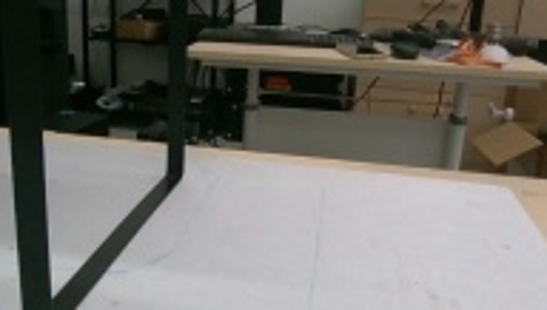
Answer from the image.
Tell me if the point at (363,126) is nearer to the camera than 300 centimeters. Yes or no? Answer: Yes
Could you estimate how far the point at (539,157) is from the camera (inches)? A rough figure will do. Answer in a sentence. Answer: The point at (539,157) sits 81 inches from the camera.
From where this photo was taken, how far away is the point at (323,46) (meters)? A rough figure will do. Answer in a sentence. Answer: Measured from the camera, the point at (323,46) is 1.47 meters away.
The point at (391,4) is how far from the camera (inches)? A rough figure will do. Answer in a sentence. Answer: The z-distance from the camera to the point at (391,4) is 96 inches.
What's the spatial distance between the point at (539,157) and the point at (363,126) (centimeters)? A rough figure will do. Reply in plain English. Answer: Straight-line distance, the point at (539,157) to the point at (363,126): 66 centimeters.
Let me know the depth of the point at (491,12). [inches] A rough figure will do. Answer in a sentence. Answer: The camera is separated from the point at (491,12) by 92 inches.
